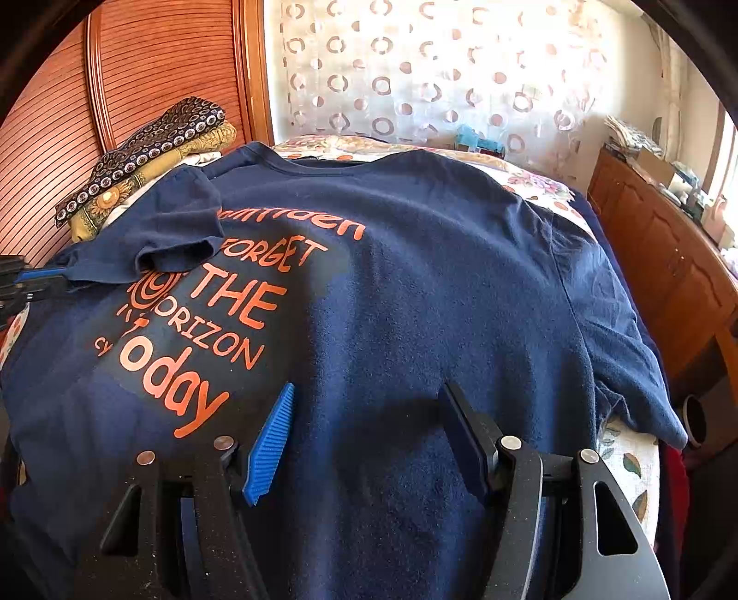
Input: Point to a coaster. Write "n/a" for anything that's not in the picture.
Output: n/a
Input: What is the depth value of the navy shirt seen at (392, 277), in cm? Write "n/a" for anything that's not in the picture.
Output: 19.9 centimetres
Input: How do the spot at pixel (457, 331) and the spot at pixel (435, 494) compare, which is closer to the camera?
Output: the spot at pixel (435, 494)
